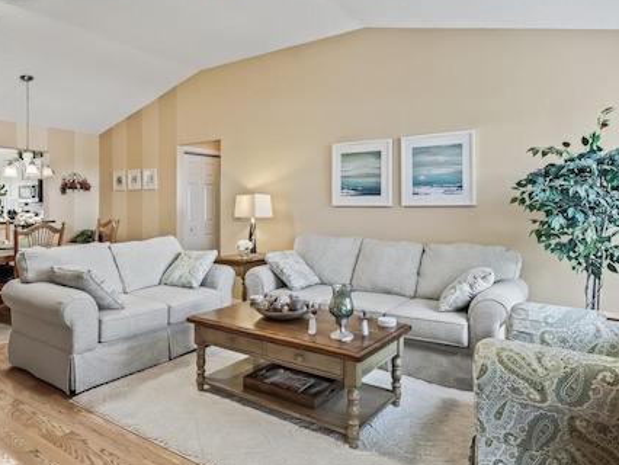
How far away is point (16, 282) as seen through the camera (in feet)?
10.2

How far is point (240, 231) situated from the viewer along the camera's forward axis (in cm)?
541

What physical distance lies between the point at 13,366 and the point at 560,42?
16.3ft

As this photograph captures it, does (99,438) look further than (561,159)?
No

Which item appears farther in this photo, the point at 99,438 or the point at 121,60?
the point at 121,60

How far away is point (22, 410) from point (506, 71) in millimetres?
4343

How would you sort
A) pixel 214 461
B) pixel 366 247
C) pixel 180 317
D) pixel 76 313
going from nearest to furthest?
pixel 214 461, pixel 76 313, pixel 180 317, pixel 366 247

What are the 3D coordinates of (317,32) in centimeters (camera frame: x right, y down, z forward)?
(8, -209, 439)

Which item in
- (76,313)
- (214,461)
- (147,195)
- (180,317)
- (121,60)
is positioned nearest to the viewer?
(214,461)

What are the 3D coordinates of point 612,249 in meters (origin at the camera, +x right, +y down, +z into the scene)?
(2.00, 0.10, 2.93)

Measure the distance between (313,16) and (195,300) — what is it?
111 inches

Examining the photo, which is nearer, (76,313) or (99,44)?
(76,313)

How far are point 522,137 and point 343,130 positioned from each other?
169 cm

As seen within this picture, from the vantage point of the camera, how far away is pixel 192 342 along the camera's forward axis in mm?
3547

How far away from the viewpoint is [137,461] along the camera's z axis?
2.07 metres

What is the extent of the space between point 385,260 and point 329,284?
59 cm

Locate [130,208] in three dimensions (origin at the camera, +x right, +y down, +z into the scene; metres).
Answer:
(-2.81, -0.38, 6.57)

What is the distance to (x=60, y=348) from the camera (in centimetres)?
276

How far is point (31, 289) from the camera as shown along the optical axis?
116 inches

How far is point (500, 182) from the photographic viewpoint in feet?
12.3

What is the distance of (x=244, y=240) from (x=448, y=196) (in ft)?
7.88

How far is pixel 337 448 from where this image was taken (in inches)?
86.9

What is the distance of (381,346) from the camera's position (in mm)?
2341
